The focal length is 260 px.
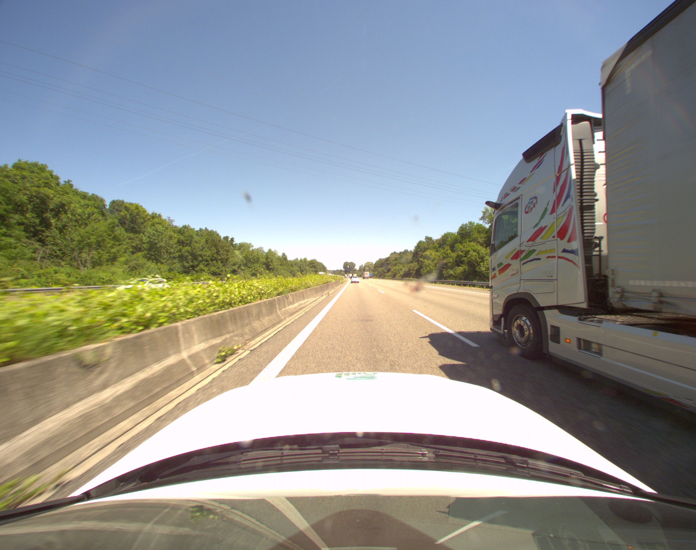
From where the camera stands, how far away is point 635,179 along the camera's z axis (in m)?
2.82

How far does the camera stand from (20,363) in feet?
7.50

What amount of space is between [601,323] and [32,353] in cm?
601

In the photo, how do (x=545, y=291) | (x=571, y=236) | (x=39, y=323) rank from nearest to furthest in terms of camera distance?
(x=39, y=323)
(x=571, y=236)
(x=545, y=291)

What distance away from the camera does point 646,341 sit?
269cm

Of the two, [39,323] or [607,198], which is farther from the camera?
[607,198]

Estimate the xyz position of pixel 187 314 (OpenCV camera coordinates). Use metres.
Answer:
(-2.94, 0.71, 4.62)

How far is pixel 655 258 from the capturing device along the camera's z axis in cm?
264

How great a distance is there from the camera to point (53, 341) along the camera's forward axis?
2533 millimetres

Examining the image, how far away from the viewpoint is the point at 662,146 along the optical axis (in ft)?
8.38

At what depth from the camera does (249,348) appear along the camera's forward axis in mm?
5653

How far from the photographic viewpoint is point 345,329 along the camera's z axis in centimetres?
762

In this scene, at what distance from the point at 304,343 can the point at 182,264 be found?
48.9 meters

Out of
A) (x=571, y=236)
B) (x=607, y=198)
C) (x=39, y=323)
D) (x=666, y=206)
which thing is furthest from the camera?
(x=571, y=236)

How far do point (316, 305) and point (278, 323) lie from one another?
5.75 m

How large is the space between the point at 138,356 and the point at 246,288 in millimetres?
4271

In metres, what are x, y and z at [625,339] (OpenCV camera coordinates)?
(3.03, 0.73, 2.89)

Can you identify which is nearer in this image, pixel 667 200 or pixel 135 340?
pixel 667 200

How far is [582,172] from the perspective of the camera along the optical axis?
3522 millimetres

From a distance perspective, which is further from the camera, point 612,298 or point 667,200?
point 612,298

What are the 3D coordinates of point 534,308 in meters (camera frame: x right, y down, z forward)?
(3.09, 0.59, 4.43)

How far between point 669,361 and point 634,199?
166cm

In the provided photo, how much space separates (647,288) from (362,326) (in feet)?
20.2
